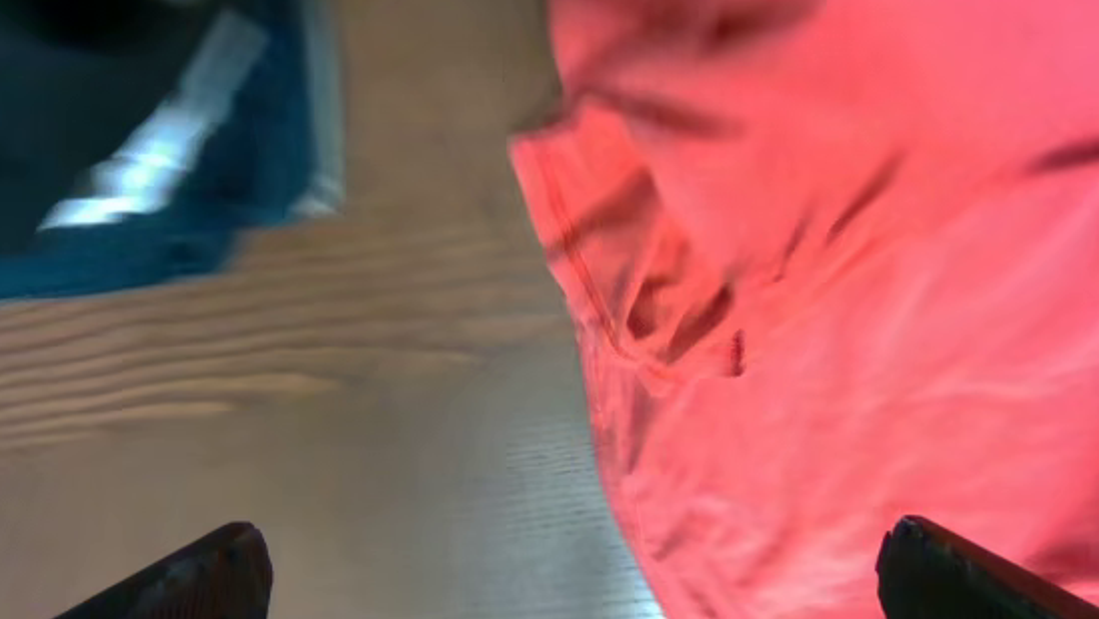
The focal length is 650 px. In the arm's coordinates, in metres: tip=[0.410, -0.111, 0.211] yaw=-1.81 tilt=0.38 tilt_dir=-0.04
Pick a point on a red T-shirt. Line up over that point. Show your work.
Red T-shirt: at (865, 169)
Going straight down, the gripper lands at: (608, 352)
Error right in the image ≈ 0.116 m
Error up in the image ≈ 0.088 m
Image right, in the arm's axes = (cos(yaw), sin(yaw)) = (cos(-1.81), sin(-1.81)) = (-0.237, -0.972)
Image up, in the arm's axes = (-sin(yaw), cos(yaw)) = (0.972, -0.237)
Move = error right × image right + error up × image up = 0.116 × (-0.237, -0.972) + 0.088 × (0.972, -0.237) = (0.058, -0.134) m
New position = tip + move = (0.410, -0.111) + (0.058, -0.134) = (0.468, -0.245) m
Length of the move = √(0.058² + (-0.134)²) = 0.146 m
Lined up already (within 0.02 m)? 0.146 ≥ 0.02, so no
